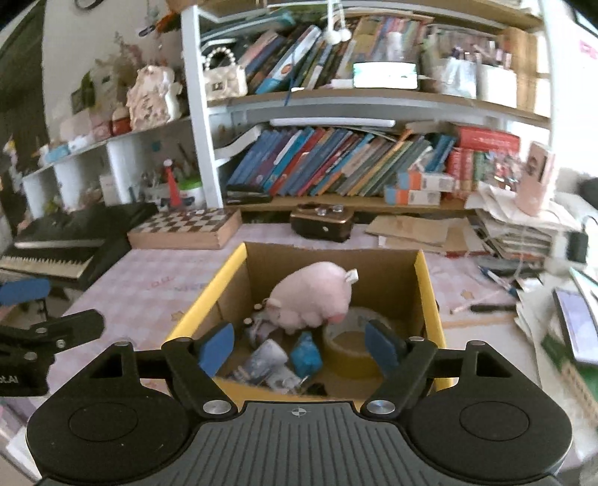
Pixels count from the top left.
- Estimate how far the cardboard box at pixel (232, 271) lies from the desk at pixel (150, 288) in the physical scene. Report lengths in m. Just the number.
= 0.27
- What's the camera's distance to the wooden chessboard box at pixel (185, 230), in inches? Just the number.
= 25
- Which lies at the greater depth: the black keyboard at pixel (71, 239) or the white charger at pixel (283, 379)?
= black keyboard
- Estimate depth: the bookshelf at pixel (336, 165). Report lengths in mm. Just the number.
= 718
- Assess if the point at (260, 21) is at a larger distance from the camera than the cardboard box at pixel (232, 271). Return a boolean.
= true
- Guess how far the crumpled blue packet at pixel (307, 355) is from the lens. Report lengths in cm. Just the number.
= 31
